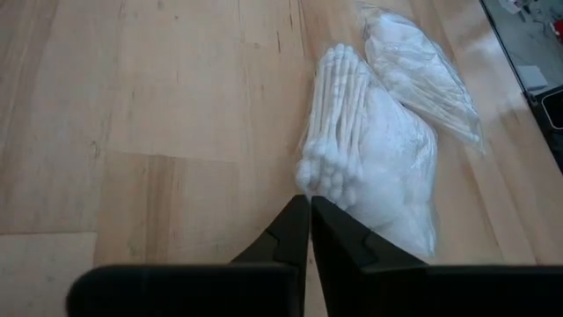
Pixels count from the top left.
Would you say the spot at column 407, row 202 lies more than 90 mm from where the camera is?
yes
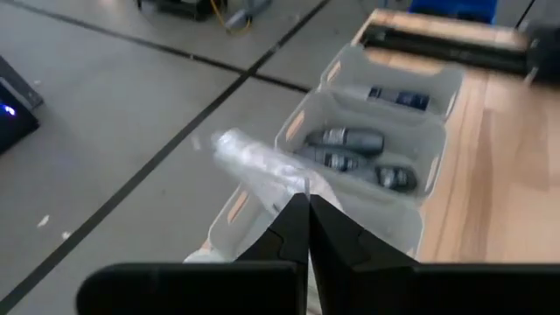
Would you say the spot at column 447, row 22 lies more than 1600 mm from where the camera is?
no
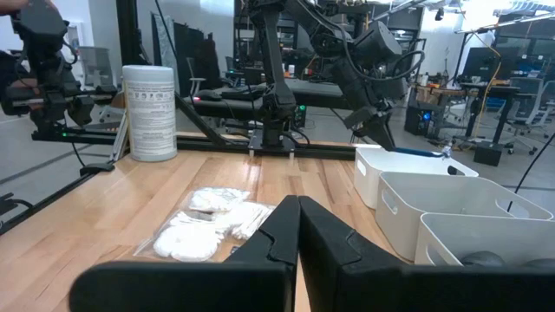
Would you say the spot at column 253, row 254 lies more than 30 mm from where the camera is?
yes
